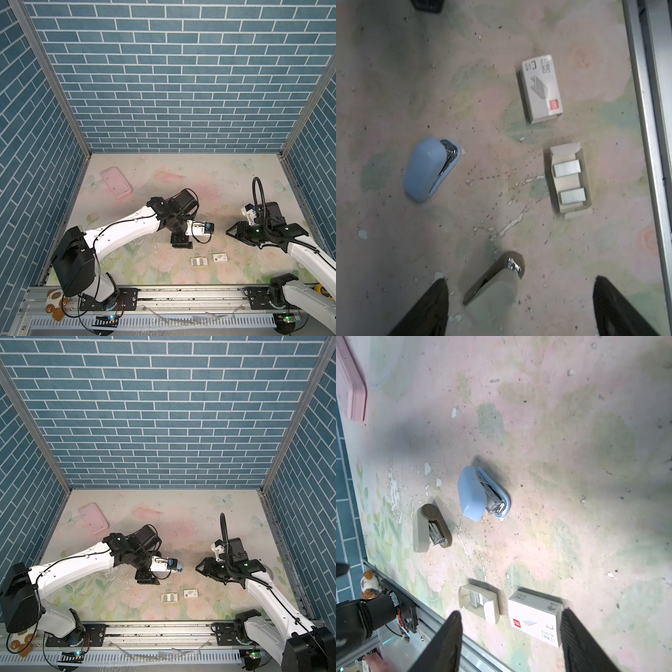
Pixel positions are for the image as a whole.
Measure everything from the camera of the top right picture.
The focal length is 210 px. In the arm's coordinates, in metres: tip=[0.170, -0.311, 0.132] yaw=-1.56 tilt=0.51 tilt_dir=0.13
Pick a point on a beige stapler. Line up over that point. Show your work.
Beige stapler: pixel (494, 276)
Spot straight below the gripper: (525, 222)
Offset right in the picture: about -0.028 m
Offset up in the picture: about -0.041 m
Picture right, in the arm's axes = (cos(yaw), sin(yaw)) = (cos(-1.56), sin(-1.56)) = (0.011, -1.000)
Picture up, in the arm's axes = (-sin(yaw), cos(yaw)) = (1.000, 0.011)
Move = offset right * picture right + offset up * picture up = -0.028 * (0.011, -1.000) + (-0.041) * (1.000, 0.011) = (-0.041, 0.028) m
Goal = tip + move = (0.170, -0.311) + (-0.041, 0.028) = (0.129, -0.283) m
Length of the move = sqrt((-0.041)^2 + 0.028^2) = 0.050 m
Lined up to begin with (within 0.02 m)? 0.050 >= 0.02, so no
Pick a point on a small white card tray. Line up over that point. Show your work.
Small white card tray: pixel (582, 184)
Spot straight below the gripper: (525, 222)
Offset right in the picture: about 0.057 m
Offset up in the picture: about 0.037 m
Picture right, in the arm's axes = (cos(yaw), sin(yaw)) = (cos(-1.56), sin(-1.56)) = (0.011, -1.000)
Picture up, in the arm's axes = (-sin(yaw), cos(yaw)) = (1.000, 0.011)
Move = offset right * picture right + offset up * picture up = 0.057 * (0.011, -1.000) + 0.037 * (1.000, 0.011) = (0.038, -0.057) m
Goal = tip + move = (0.170, -0.311) + (0.038, -0.057) = (0.208, -0.368) m
Length of the move = sqrt(0.038^2 + (-0.057)^2) = 0.069 m
Lined up to begin with (within 0.02 m)? 0.069 >= 0.02, so no
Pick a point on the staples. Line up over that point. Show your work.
Staples: pixel (566, 167)
Spot straight below the gripper: (525, 222)
Offset right in the picture: about 0.042 m
Offset up in the picture: about 0.054 m
Picture right, in the arm's axes = (cos(yaw), sin(yaw)) = (cos(-1.56), sin(-1.56)) = (0.011, -1.000)
Picture up, in the arm's axes = (-sin(yaw), cos(yaw)) = (1.000, 0.011)
Move = offset right * picture right + offset up * picture up = 0.042 * (0.011, -1.000) + 0.054 * (1.000, 0.011) = (0.054, -0.041) m
Goal = tip + move = (0.170, -0.311) + (0.054, -0.041) = (0.224, -0.352) m
Length of the move = sqrt(0.054^2 + (-0.041)^2) = 0.068 m
Lined up to begin with (within 0.02 m)? 0.068 >= 0.02, so no
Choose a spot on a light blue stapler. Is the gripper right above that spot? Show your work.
Light blue stapler: pixel (429, 168)
Spot straight below the gripper: (525, 222)
Offset right in the picture: about -0.082 m
Offset up in the picture: about 0.052 m
Picture right, in the arm's axes = (cos(yaw), sin(yaw)) = (cos(-1.56), sin(-1.56)) = (0.011, -1.000)
Picture up, in the arm's axes = (-sin(yaw), cos(yaw)) = (1.000, 0.011)
Move = offset right * picture right + offset up * picture up = -0.082 * (0.011, -1.000) + 0.052 * (1.000, 0.011) = (0.051, 0.083) m
Goal = tip + move = (0.170, -0.311) + (0.051, 0.083) = (0.221, -0.228) m
Length of the move = sqrt(0.051^2 + 0.083^2) = 0.097 m
Lined up (within 0.02 m)? 0.097 >= 0.02, so no
